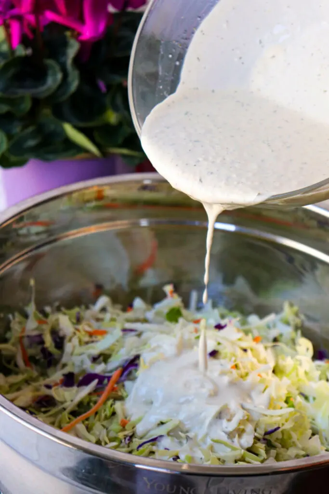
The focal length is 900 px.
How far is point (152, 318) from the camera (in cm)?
66.9
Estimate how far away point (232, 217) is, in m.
0.66
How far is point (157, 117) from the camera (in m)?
0.55
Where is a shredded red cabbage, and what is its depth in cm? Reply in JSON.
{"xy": [107, 377], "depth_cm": 60.7}
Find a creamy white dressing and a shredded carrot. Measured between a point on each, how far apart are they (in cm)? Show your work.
Creamy white dressing: pixel (193, 398), depth ≈ 56.7 cm
Shredded carrot: pixel (98, 403), depth ≈ 58.0 cm
Offset in the image plane ≈ 6.1 cm
Depth offset = 58.0 − 56.7 = 1.3 cm
Distance = √(offset in the image plane² + depth offset²) = √(6.1² + 1.3²) = 6.2 cm
